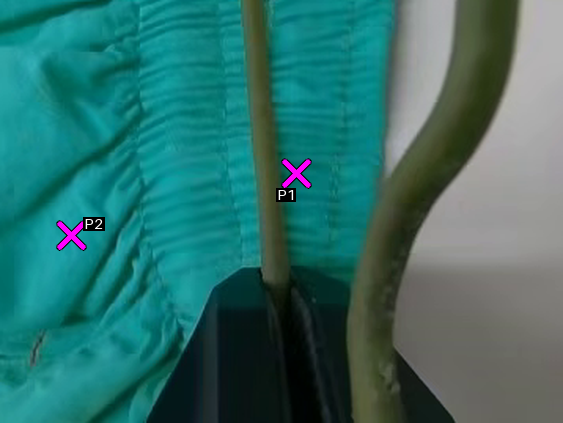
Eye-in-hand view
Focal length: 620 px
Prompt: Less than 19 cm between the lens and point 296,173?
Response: Yes

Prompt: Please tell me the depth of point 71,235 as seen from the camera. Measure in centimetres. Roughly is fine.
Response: 11 cm

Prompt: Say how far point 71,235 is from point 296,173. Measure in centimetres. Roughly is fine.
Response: 4 cm

